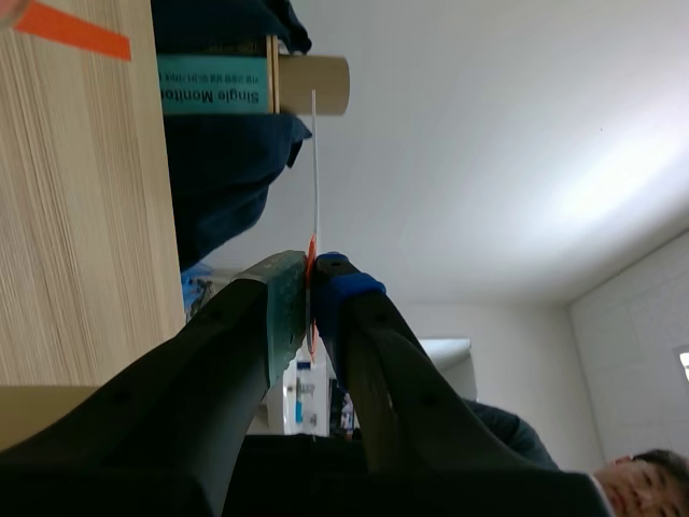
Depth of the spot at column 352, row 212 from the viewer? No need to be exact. Seen from the camera, the spot at column 352, row 212 lies at a depth of 1618 mm.
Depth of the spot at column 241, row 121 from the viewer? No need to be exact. Seen from the camera, the spot at column 241, row 121 lies at a depth of 509 mm.
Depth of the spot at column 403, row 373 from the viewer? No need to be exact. Seen from the camera, the spot at column 403, row 373 lies at a depth of 72 mm.
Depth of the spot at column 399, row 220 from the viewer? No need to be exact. Seen from the camera, the spot at column 399, row 220 lies at a depth of 1670 mm.
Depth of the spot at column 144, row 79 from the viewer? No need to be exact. Seen from the camera, the spot at column 144, row 79 lies at a depth of 394 mm.
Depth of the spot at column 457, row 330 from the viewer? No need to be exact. Seen from the camera, the spot at column 457, row 330 lies at a depth of 2545 mm.
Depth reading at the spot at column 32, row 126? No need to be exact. From where the picture was taken, the spot at column 32, row 126 is about 244 mm away.
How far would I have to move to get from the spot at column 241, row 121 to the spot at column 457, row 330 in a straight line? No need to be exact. The 3D distance between the spot at column 241, row 121 and the spot at column 457, row 330 comes to 2262 mm.
